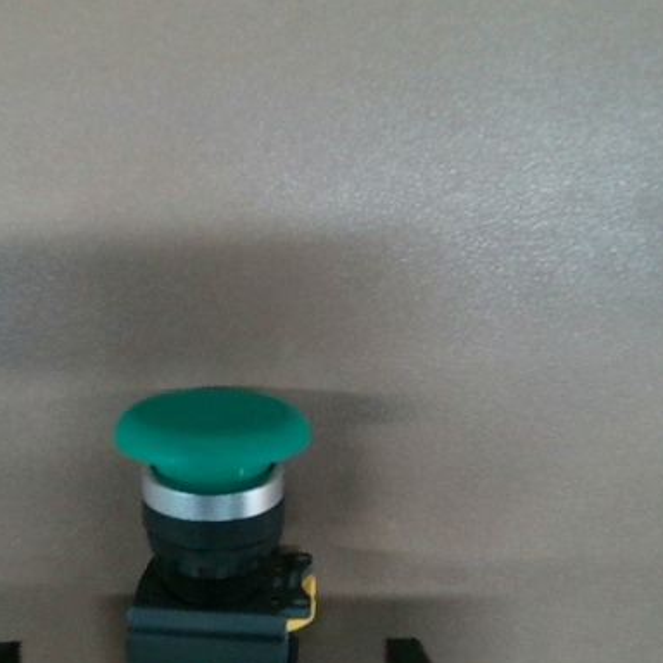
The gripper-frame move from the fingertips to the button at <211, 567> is 0.3 cm to the right, 3.3 cm up and 2.9 cm back.
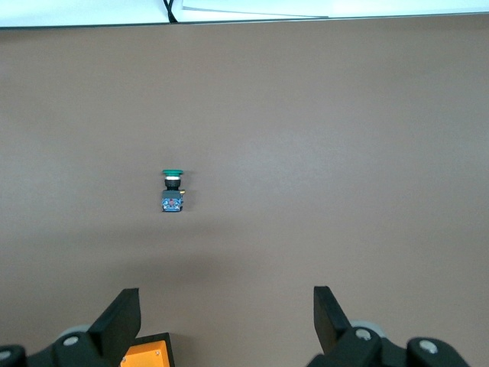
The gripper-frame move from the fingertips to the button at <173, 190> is 12.0 cm to the left, 0.4 cm up and 38.7 cm forward.
